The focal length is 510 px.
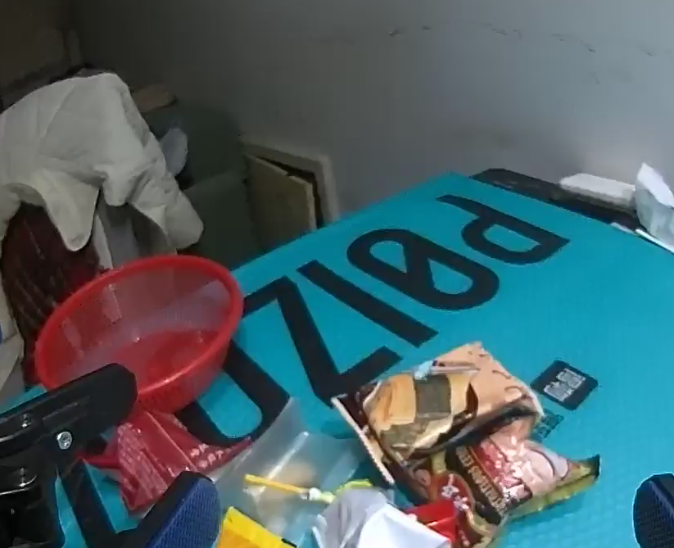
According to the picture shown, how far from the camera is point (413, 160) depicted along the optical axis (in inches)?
33.29

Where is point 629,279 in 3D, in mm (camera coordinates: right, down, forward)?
(263, 0, 404)

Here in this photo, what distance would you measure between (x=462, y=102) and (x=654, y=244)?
370mm

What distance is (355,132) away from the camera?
942 mm

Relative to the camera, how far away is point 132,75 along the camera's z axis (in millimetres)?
1994

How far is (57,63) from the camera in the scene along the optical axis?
2472mm

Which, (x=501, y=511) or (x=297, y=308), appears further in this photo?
(x=297, y=308)

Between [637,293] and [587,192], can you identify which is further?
[587,192]

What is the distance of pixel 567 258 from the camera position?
1.468 feet

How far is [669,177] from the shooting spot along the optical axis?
0.49 meters

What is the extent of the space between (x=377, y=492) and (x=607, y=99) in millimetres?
523

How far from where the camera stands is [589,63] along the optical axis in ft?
1.69

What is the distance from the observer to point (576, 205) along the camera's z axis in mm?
530

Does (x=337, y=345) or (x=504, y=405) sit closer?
(x=504, y=405)

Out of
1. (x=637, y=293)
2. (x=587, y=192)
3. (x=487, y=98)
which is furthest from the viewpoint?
(x=487, y=98)

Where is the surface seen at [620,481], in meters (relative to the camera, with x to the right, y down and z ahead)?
(0.164, 0.121, 0.245)

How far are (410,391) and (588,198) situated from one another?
38.5 centimetres

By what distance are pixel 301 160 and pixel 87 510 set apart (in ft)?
3.04

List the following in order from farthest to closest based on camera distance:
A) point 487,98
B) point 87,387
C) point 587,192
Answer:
1. point 487,98
2. point 587,192
3. point 87,387

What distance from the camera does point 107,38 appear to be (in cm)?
213.5

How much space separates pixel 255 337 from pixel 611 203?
15.99 inches

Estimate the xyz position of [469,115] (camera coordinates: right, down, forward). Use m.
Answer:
(0.187, -0.238, 0.704)

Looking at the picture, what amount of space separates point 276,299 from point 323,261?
0.07m
